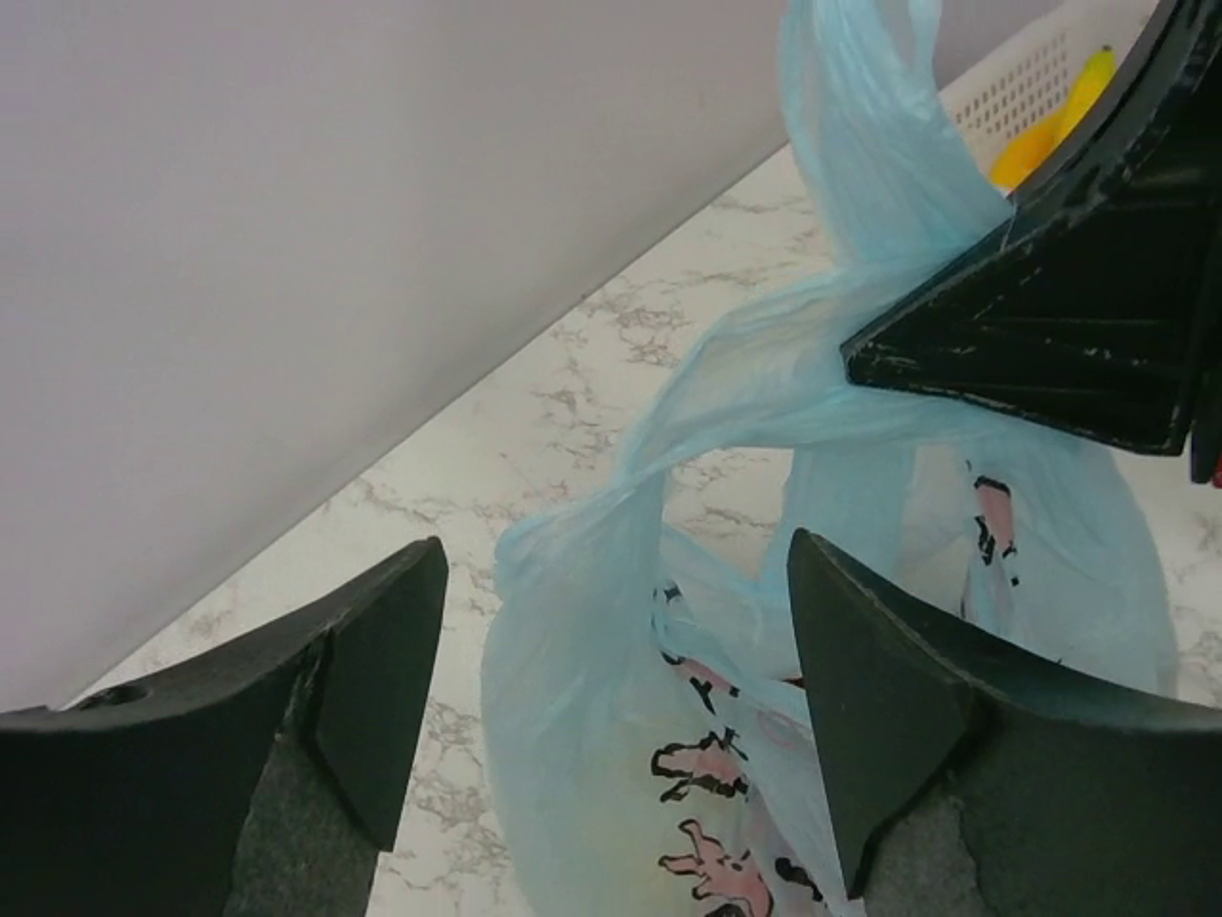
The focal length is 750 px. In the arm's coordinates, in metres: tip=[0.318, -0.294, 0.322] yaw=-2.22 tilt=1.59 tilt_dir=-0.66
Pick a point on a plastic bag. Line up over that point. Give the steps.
Plastic bag: at (655, 763)
Going straight down, the gripper lands at: (723, 742)
Gap right in the picture ≈ -0.023 m
Gap up in the picture ≈ -0.001 m
Picture right, in the arm's axes = (cos(yaw), sin(yaw)) = (cos(-2.22), sin(-2.22)) = (-0.605, -0.797)
Picture up, in the arm's axes = (-sin(yaw), cos(yaw)) = (0.797, -0.605)
Move = gap right * picture right + gap up * picture up = -0.023 * (-0.605, -0.797) + (-0.001) * (0.797, -0.605) = (0.013, 0.019) m
New position = tip + move = (0.318, -0.294) + (0.013, 0.019) = (0.331, -0.275) m
Length of the move = sqrt(0.013^2 + 0.019^2) = 0.023 m
Lined up before moving (within 0.02 m)? 0.023 >= 0.02, so no
